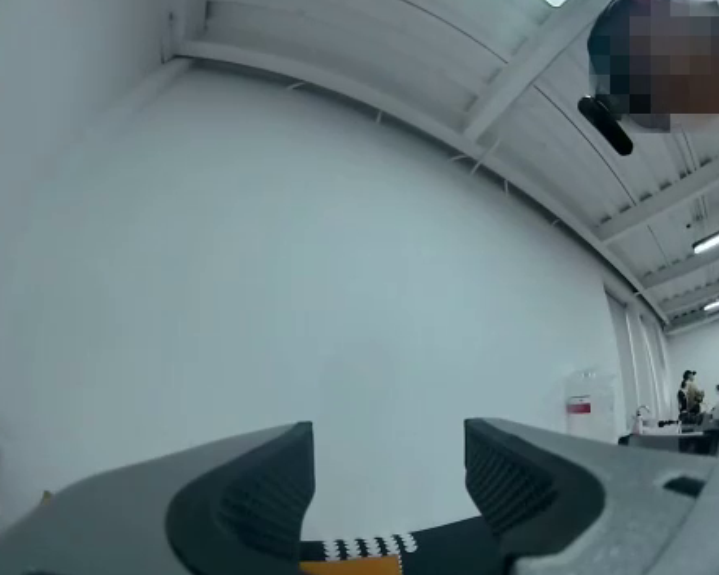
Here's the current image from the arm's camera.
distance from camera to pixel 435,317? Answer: It's 103.1 cm away.
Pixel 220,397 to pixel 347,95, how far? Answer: The distance is about 169.1 cm.
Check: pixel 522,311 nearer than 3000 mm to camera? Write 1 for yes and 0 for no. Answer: 1
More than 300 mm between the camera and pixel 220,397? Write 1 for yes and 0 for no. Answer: 1
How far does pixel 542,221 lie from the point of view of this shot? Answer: 189.3 cm.
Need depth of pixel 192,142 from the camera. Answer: Somewhere near 99.1 cm.
